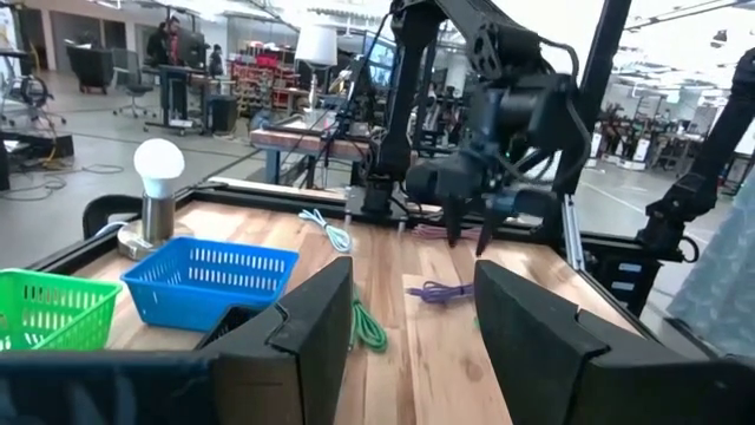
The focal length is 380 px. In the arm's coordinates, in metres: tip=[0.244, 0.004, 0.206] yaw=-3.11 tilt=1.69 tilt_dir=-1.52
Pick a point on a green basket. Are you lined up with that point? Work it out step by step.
Green basket: pixel (56, 307)
Where the gripper would land if lowered vertically: below the image
Gap right in the image ≈ -0.297 m
Gap up in the image ≈ 0.220 m
Image right, in the arm's axes = (cos(yaw), sin(yaw)) = (cos(-3.11), sin(-3.11)) = (-1.000, -0.032)
Image up, in the arm's axes = (-sin(yaw), cos(yaw)) = (0.032, -1.000)
Move = gap right × image right + gap up × image up = -0.297 × (-1.000, -0.032) + 0.220 × (0.032, -1.000) = (0.304, -0.210) m
Target = tip + move = (0.244, 0.004) + (0.304, -0.210) = (0.548, -0.206) m
Length of the move = √(0.304² + (-0.210)²) = 0.369 m
Lined up (within 0.02 m)? 0.369 ≥ 0.02, so no
